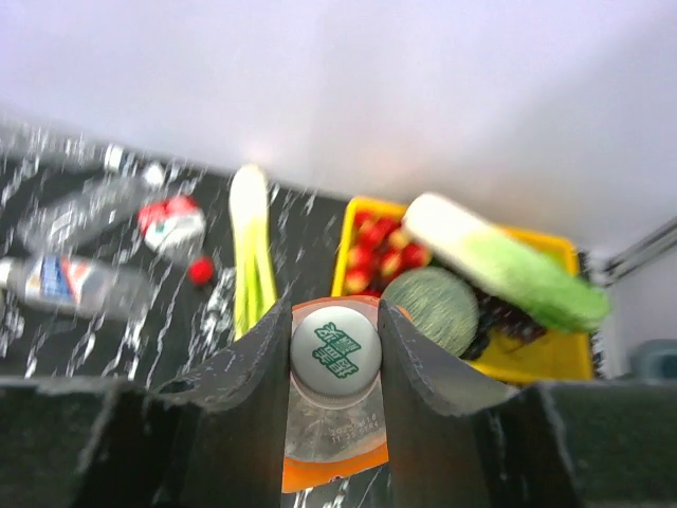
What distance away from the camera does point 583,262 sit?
740mm

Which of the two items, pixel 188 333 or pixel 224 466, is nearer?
pixel 224 466

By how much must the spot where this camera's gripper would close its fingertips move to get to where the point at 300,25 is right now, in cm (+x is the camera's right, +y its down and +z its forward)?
(-4.6, -28.4, 31.9)

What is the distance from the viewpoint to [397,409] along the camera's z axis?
100 millimetres

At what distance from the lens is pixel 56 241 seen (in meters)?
0.592

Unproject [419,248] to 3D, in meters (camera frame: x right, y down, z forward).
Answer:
(0.111, -0.015, 0.599)

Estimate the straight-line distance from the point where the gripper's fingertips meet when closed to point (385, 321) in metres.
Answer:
0.027

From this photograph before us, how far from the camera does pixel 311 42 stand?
48.4 cm

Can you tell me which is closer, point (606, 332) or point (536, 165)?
point (536, 165)

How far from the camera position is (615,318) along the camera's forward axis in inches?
27.67

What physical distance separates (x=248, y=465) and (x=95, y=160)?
756 mm

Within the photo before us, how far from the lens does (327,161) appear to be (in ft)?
2.170

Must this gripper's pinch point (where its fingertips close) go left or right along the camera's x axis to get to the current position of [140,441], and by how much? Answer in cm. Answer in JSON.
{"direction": "left", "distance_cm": 1.9}

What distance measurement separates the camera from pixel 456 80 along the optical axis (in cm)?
49.5

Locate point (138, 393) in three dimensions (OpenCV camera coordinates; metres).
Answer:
(-0.020, 0.013, 0.040)

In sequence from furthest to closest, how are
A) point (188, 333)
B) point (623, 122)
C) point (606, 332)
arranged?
point (606, 332) → point (188, 333) → point (623, 122)

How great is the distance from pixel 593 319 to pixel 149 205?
0.655 metres

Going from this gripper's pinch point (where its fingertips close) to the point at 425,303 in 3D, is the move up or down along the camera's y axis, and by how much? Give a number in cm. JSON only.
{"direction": "down", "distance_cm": 3.1}

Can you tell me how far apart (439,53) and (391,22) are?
6.5cm

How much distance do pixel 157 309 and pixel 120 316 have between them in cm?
5.1

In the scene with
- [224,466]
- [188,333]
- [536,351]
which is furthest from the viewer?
[536,351]

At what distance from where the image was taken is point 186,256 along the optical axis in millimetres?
631

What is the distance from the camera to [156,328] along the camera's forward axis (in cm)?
58.6

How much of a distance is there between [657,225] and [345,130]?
521 millimetres

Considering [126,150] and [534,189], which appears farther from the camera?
[126,150]

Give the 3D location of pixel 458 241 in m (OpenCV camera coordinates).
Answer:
(0.156, -0.023, 0.558)

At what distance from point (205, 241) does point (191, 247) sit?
3.1 cm
